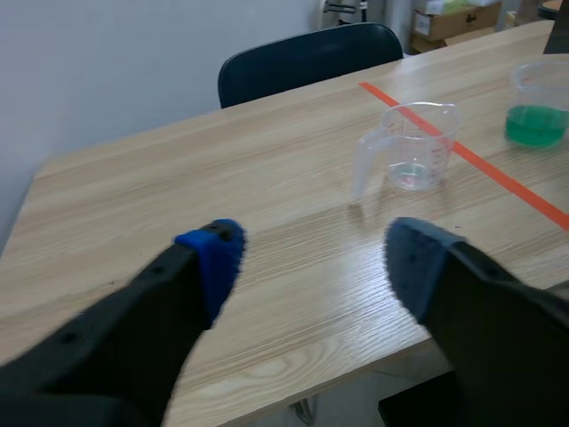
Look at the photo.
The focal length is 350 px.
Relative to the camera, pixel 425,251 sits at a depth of 11.5cm.
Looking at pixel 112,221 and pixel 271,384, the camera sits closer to pixel 271,384.
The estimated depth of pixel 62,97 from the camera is 67.8cm.
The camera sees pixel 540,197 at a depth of 41.4cm.
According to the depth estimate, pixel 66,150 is 70.3cm from the camera.
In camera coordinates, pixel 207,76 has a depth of 111.6cm.
